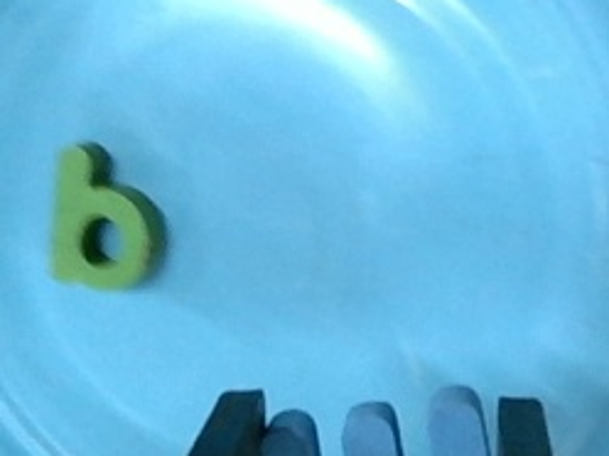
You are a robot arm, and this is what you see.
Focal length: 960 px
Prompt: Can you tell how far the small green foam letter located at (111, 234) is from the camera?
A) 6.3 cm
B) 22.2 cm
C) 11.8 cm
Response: B) 22.2 cm

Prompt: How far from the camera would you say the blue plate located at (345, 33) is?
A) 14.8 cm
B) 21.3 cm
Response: B) 21.3 cm

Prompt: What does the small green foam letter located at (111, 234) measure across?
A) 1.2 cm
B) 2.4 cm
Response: B) 2.4 cm

